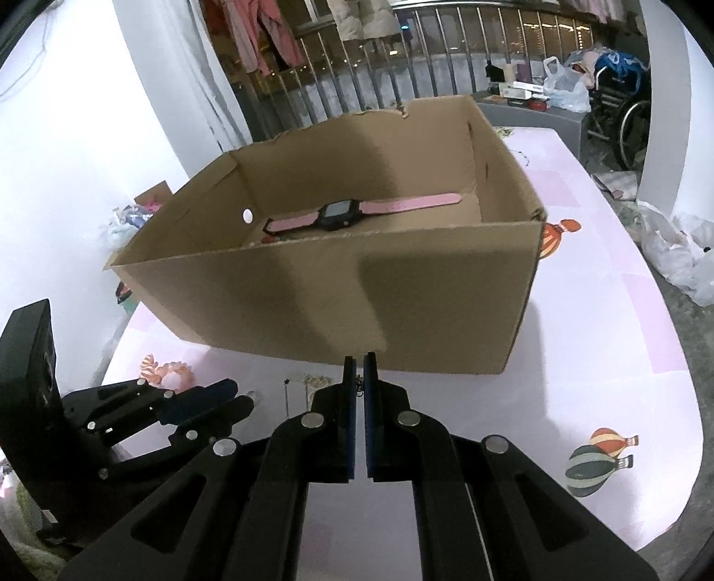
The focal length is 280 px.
Judging by depth only, is point 262,87 nearer to the viewer than point 418,397?
A) No
B) Yes
=> A
How far into the scene is point 305,170, counting from the camera?
A) 11.9 in
B) 3.7 in
C) 2.1 in
D) 6.6 in
=> A
Hey, which is nearer the camera, point 458,275 or point 472,344?
A) point 458,275
B) point 472,344
=> A
Guess how far point 376,112 is from the lens.
A) 23.3 in
B) 36.8 in
C) 14.8 in
D) 9.4 in
=> D
